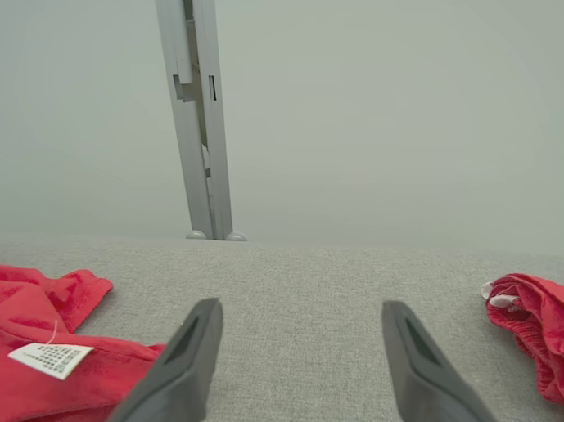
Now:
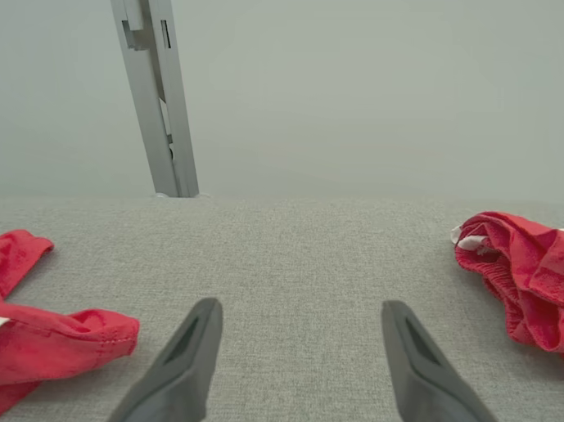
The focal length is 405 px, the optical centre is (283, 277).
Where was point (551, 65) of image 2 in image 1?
out of view
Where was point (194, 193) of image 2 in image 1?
[228, 232]
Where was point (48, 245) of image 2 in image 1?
[109, 286]
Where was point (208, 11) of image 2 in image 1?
[252, 68]
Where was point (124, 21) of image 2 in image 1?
[174, 75]
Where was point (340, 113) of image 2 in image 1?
[370, 162]
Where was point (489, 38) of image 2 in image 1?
[515, 97]
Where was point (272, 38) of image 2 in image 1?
[309, 94]
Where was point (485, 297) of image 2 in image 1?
[515, 353]
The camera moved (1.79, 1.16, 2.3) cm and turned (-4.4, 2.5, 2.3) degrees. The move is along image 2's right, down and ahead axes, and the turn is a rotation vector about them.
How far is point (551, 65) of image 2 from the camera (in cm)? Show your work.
Match in image 1: out of view, so can't triangulate
Depth by eye: about 58.1 cm
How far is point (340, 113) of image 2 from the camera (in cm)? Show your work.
Match in image 1: (370, 162)
Lens distortion: small
With the camera's turn undone = (370, 162) rotated by (4.4, -2.5, -2.3) degrees = (348, 126)
Shift in y = 126 - 113 = 13 px
Pixels from centre = 126 - 277 = -151 px
Depth = (focal length * move down - pixels from centre * move ahead) / shift = (405 * 1.16 - (-151) * 2.3) / 13 = (469.8 - (-347.3)) / 13 = 817.1 / 13 = 62.9 cm
